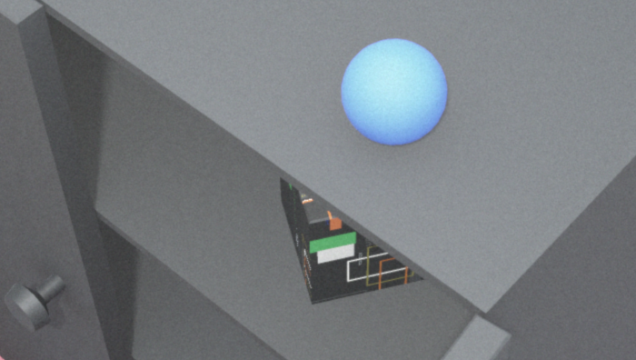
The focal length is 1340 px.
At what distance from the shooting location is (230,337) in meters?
0.767

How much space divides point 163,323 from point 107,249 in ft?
0.210

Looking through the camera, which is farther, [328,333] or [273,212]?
[273,212]

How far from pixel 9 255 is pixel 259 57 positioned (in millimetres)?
291

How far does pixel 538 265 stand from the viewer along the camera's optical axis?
0.461 m

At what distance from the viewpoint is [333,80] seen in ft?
1.667

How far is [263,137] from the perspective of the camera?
19.35 inches

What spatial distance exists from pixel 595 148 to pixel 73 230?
27.1 cm

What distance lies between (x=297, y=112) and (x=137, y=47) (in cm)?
7.1

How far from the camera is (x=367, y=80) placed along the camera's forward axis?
0.463m

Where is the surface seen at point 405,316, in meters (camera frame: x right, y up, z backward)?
(0.040, -0.062, -0.609)

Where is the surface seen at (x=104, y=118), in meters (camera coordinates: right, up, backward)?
(-0.109, 0.031, -0.684)

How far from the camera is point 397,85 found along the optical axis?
460mm

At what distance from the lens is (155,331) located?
2.529 feet

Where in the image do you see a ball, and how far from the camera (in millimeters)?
(393, 92), 460 millimeters

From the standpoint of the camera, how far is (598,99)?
1.641ft
